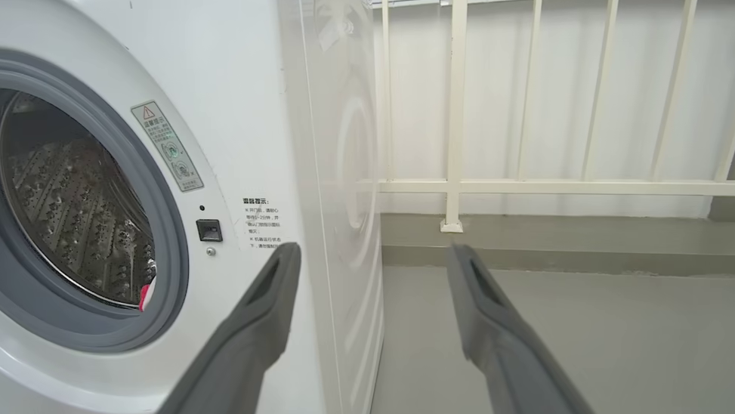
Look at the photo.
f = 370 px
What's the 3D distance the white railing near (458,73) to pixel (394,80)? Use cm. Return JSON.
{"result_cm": 25.3}
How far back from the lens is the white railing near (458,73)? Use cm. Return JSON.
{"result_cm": 115.3}
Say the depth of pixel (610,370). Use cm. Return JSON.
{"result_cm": 77.6}
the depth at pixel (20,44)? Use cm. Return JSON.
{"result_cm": 31.5}
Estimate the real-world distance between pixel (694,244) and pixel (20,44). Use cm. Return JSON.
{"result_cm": 156.3}
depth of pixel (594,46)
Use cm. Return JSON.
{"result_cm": 118.1}
